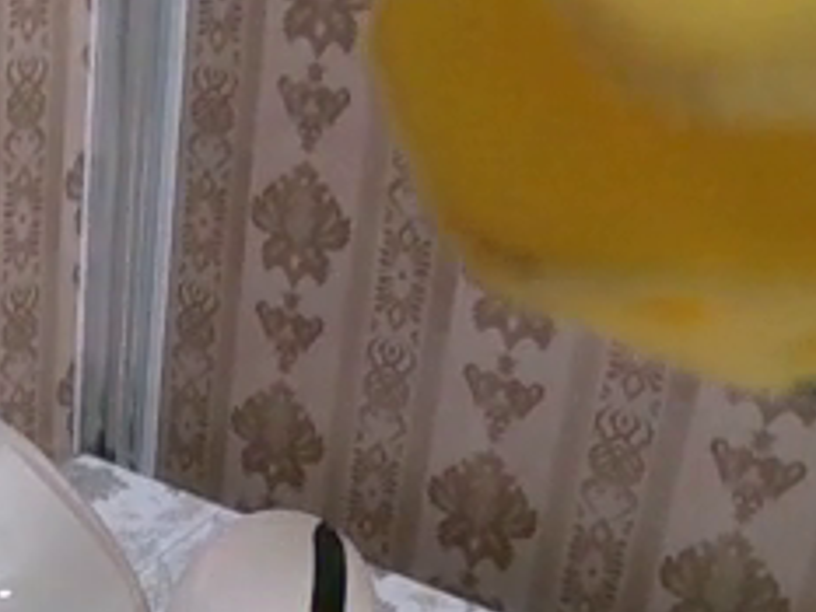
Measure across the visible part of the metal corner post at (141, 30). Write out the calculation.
Physical size ~ 5.3 cm
Endpoints: (94, 27), (185, 33)
Apparent size = sqrt((185 - 94)**2 + (33 - 27)**2) = 91 px
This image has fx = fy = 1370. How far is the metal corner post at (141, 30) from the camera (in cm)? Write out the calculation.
Depth = focal length * physical size / apparent size = 1370 * 5.3 / 91 = 79.8 cm
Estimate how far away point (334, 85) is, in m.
0.762
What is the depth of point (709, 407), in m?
0.689
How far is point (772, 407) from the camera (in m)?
0.670
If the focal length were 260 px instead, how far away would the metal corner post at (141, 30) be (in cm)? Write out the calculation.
Depth = focal length * physical size / apparent size = 260 * 5.3 / 91 = 15.1 cm
